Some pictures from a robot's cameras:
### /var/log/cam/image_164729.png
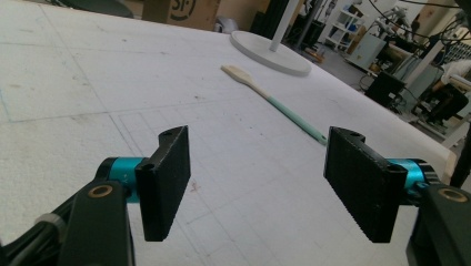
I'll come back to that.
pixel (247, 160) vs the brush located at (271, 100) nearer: pixel (247, 160)
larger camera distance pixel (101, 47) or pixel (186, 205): pixel (101, 47)
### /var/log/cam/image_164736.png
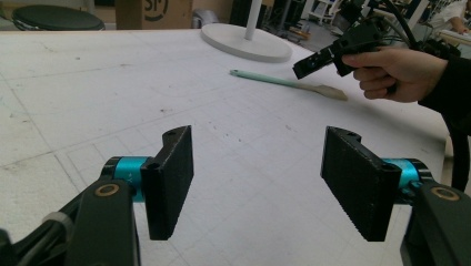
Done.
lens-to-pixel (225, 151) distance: 23.0 cm
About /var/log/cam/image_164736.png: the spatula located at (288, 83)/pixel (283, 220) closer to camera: pixel (283, 220)
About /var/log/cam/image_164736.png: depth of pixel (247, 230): 16.8 cm
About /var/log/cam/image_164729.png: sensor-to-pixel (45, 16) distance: 31.3 cm
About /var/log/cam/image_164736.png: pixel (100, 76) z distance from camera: 28.7 cm
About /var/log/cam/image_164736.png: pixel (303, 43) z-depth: 324.6 cm
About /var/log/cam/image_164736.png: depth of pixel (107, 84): 27.7 cm
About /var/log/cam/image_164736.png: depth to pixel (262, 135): 26.5 cm
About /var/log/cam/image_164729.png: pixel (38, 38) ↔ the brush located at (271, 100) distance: 29.3 cm
